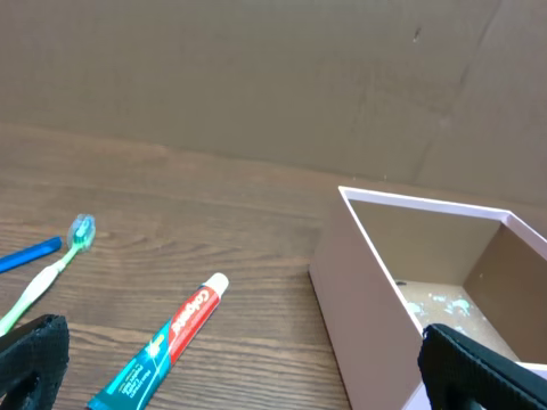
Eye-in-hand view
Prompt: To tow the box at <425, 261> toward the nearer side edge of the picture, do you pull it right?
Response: Yes.

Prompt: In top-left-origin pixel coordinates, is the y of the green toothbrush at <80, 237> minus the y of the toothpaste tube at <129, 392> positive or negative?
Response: Negative.

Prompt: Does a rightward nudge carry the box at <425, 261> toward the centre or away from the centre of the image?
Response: Away from the centre.

